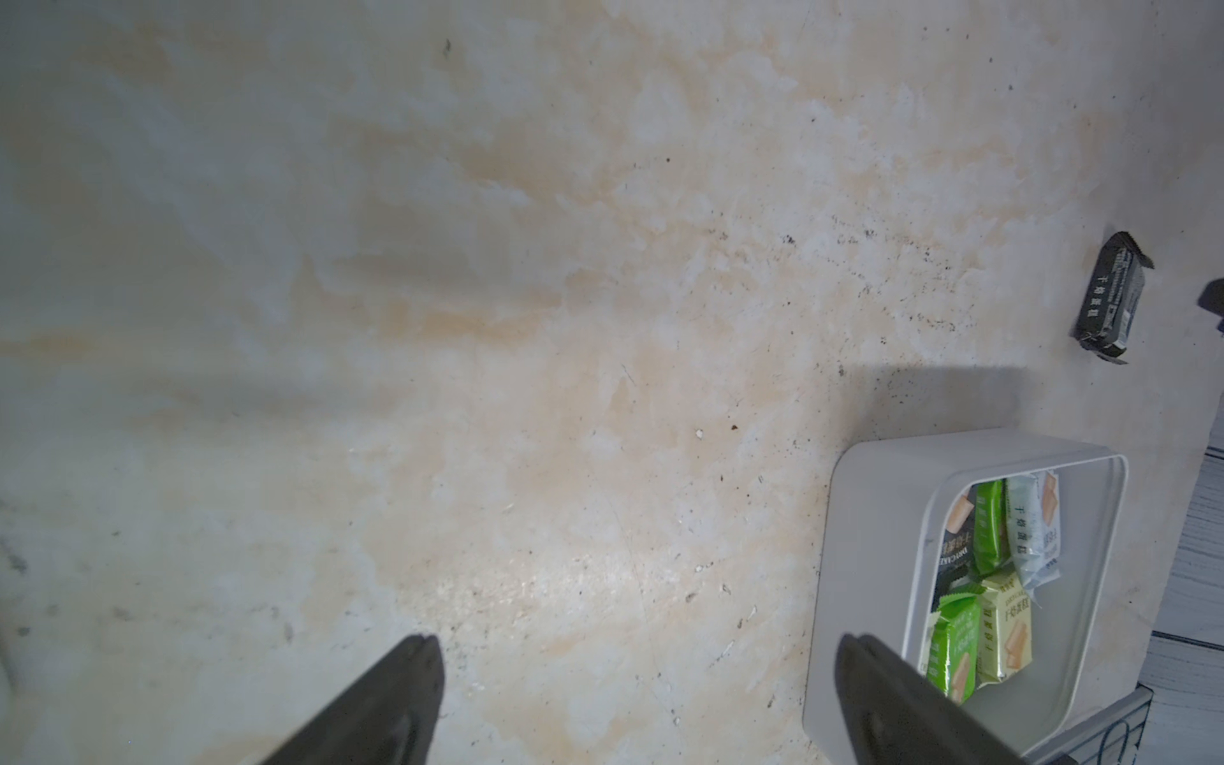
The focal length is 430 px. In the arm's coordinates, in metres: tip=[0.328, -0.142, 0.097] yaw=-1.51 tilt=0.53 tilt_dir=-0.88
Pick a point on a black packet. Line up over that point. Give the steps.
Black packet: at (1111, 298)
Going straight down, the gripper lands at: (528, 494)
Error right in the image ≈ 0.410 m
Error up in the image ≈ 0.075 m
Image right, in the arm's axes = (cos(yaw), sin(yaw)) = (cos(-1.51), sin(-1.51)) = (0.061, -0.998)
Image up, in the arm's axes = (-sin(yaw), cos(yaw)) = (0.998, 0.061)
Move = error right * image right + error up * image up = 0.410 * (0.061, -0.998) + 0.075 * (0.998, 0.061) = (0.100, -0.405) m
Goal = tip + move = (0.328, -0.142) + (0.100, -0.405) = (0.428, -0.547) m
Length of the move = sqrt(0.100^2 + (-0.405)^2) = 0.417 m
Lined up before moving (within 0.02 m)? 0.417 >= 0.02, so no
